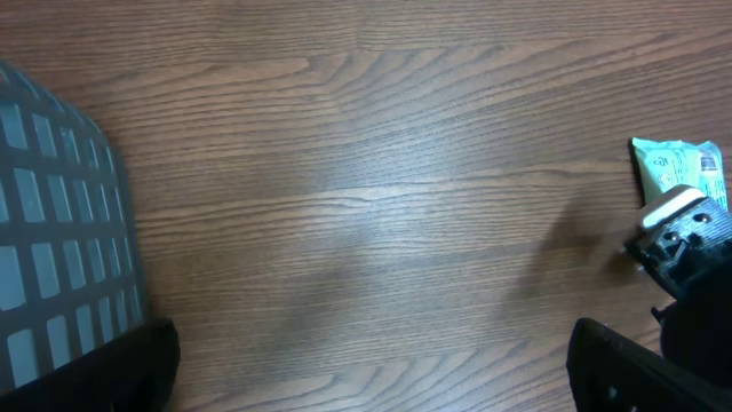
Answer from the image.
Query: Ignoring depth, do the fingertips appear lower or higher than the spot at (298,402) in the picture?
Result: The fingertips are higher in the picture.
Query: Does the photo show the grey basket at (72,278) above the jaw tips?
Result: Yes.
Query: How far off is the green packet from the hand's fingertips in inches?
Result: That's about 16.3 inches.
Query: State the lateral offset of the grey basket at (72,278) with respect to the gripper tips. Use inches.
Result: About 6.2 inches left.
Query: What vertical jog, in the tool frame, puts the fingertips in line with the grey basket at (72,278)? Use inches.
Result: Move the gripper 2.0 inches down.
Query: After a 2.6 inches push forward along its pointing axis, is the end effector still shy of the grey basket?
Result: Yes
